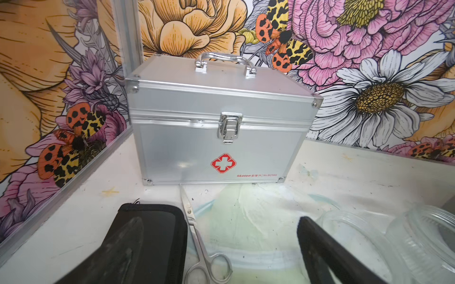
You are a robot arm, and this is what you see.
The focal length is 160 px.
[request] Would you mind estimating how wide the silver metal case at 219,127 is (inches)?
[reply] 9.5 inches
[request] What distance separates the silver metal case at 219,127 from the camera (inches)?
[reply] 8.1 inches
